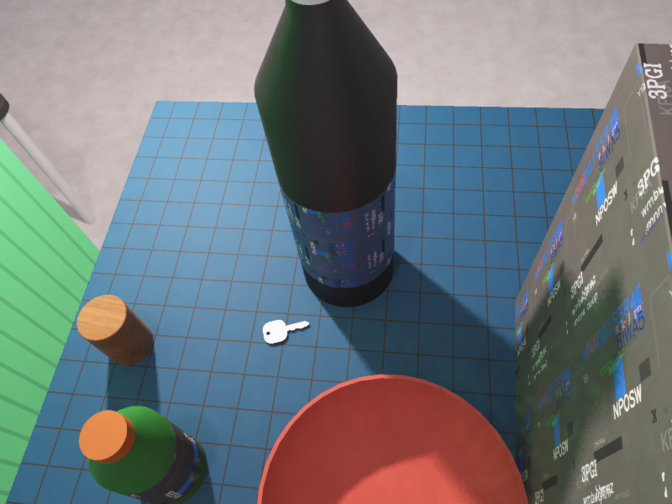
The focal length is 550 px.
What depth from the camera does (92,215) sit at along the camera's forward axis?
1.57m

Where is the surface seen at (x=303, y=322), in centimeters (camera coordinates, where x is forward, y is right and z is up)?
(50.3, -3.0, -6.5)

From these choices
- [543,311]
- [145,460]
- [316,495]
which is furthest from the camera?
[316,495]

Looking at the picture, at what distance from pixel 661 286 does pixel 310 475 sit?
30.7 cm

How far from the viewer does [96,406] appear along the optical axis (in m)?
0.48

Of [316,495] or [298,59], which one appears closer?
[298,59]

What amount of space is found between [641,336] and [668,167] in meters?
0.07

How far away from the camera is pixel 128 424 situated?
13.55 inches

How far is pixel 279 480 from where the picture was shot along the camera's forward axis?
0.41 metres

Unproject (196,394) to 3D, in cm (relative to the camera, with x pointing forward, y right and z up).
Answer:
(47.9, -12.3, -12.5)

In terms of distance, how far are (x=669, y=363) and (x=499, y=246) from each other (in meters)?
0.34

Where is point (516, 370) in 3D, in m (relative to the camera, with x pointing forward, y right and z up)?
(0.464, 0.153, -0.101)

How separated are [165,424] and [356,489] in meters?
0.16

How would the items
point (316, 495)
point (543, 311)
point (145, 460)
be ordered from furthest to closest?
point (316, 495) > point (543, 311) > point (145, 460)

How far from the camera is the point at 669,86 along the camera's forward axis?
0.791 ft

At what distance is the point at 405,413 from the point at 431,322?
0.09 m

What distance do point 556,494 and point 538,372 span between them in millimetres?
92

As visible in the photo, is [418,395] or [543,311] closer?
[543,311]

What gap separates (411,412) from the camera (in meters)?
0.44

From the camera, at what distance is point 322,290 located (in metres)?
0.49

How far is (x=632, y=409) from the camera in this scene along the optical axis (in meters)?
0.22

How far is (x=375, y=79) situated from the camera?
0.31m
